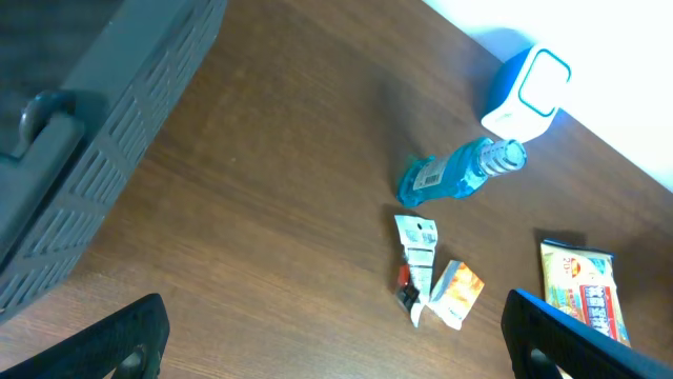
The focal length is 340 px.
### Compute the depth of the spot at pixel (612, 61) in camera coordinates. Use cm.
51.9

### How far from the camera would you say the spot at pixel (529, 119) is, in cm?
50.8

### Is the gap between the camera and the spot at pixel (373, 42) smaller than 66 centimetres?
yes

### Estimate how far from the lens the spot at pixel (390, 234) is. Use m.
0.458

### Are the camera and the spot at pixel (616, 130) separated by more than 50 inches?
no

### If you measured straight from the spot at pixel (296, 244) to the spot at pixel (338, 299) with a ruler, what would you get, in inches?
3.4

